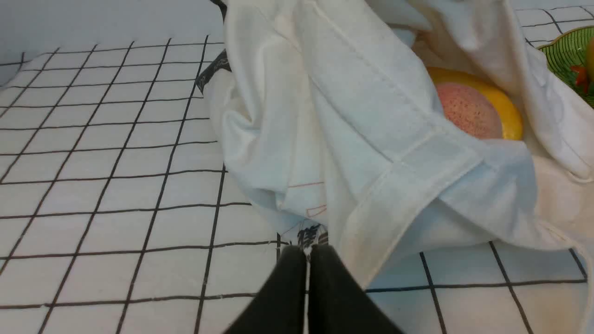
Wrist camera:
Input: What is the direct line distance between the spot at pixel [151, 277] and the spot at pixel [177, 163]? Use cm.
Output: 12.0
Input: does the camera sit more than 50cm from the spot at pixel [176, 268]
(Y/N)
Output: N
Input: Please give distance of the spot at pixel [42, 242] from the spot at pixel [161, 308]. Use cm.
Output: 12.2
Input: How far off is the spot at pixel [191, 157] from the spot at pixel [64, 226]? Use cm.
Output: 11.6
